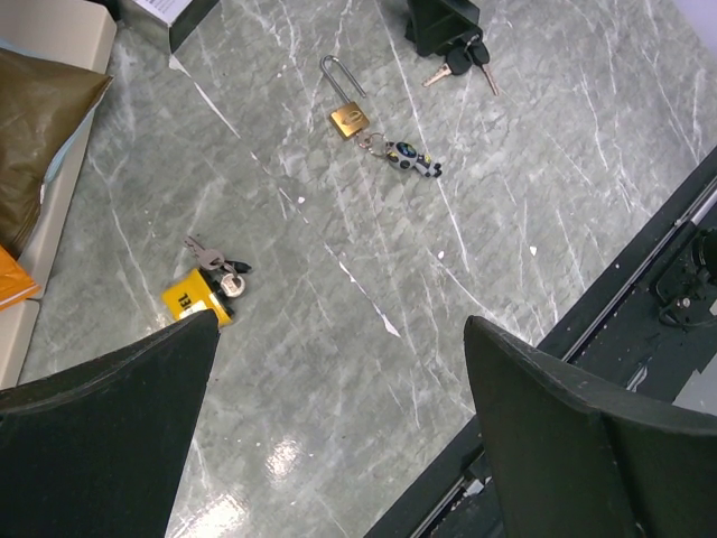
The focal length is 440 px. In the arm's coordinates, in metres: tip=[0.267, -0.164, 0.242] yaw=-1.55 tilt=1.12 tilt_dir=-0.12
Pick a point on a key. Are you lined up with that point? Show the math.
Key: pixel (459, 62)
Going straight down, the gripper lands at: (276, 349)
Error right in the picture ≈ 0.172 m
Error up in the picture ≈ 0.299 m
Picture right, in the arm's axes = (cos(yaw), sin(yaw)) = (cos(-1.55), sin(-1.55)) = (0.021, -1.000)
Picture up, in the arm's axes = (-sin(yaw), cos(yaw)) = (1.000, 0.021)
Move = error right × picture right + error up × picture up = 0.172 × (0.021, -1.000) + 0.299 × (1.000, 0.021) = (0.303, -0.166) m
Target = tip + move = (0.267, -0.164) + (0.303, -0.166) = (0.570, -0.330) m
Distance to move = √(0.303² + (-0.166)²) = 0.345 m
Lined up (within 0.02 m)? 0.345 ≥ 0.02, so no
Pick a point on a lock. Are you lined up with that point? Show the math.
Lock: pixel (350, 120)
Going straight down, the gripper lands at: (276, 349)
Error right in the picture ≈ 0.055 m
Error up in the picture ≈ 0.211 m
Picture right, in the arm's axes = (cos(yaw), sin(yaw)) = (cos(-1.55), sin(-1.55)) = (0.021, -1.000)
Picture up, in the arm's axes = (-sin(yaw), cos(yaw)) = (1.000, 0.021)
Move = error right × picture right + error up × picture up = 0.055 × (0.021, -1.000) + 0.211 × (1.000, 0.021) = (0.212, -0.051) m
Target = tip + move = (0.267, -0.164) + (0.212, -0.051) = (0.479, -0.215) m
Distance to move = √(0.212² + (-0.051)²) = 0.218 m
Lined up (within 0.02 m)? 0.218 ≥ 0.02, so no
